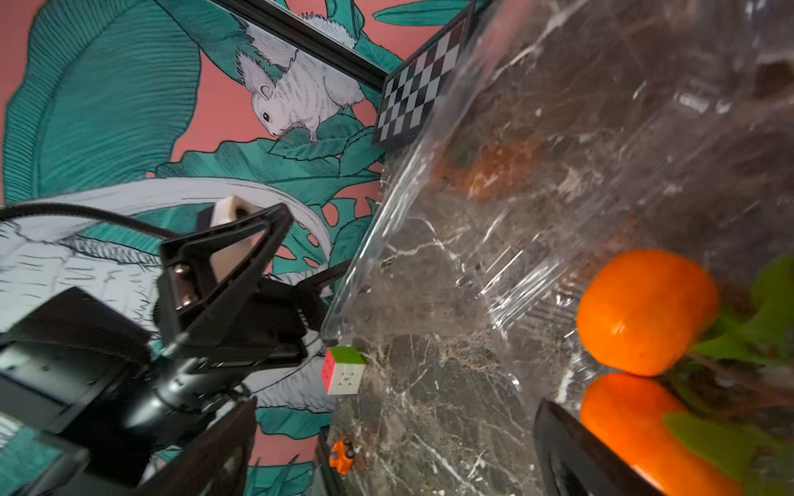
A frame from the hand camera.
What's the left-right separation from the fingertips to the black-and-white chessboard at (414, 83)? That's 1.2 inches right.
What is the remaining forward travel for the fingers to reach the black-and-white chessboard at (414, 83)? Around 17.0 inches forward.
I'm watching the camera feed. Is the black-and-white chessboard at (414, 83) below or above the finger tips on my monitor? The black-and-white chessboard at (414, 83) appears above the finger tips in the image.
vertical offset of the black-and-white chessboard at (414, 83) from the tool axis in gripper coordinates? It's 4.6 inches up in the gripper's frame.
